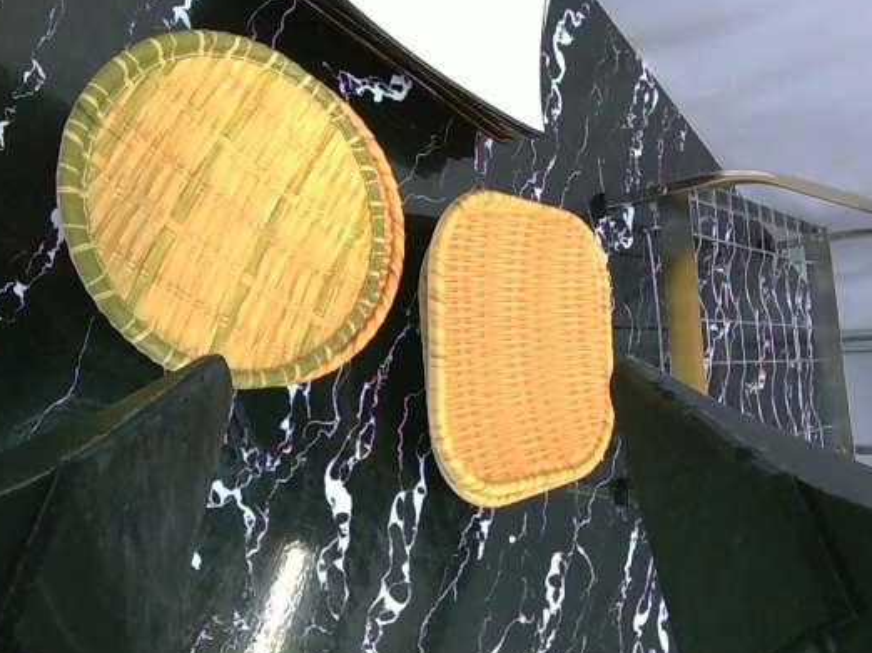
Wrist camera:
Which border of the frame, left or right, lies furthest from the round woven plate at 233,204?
right
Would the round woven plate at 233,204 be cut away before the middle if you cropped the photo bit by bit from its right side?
no
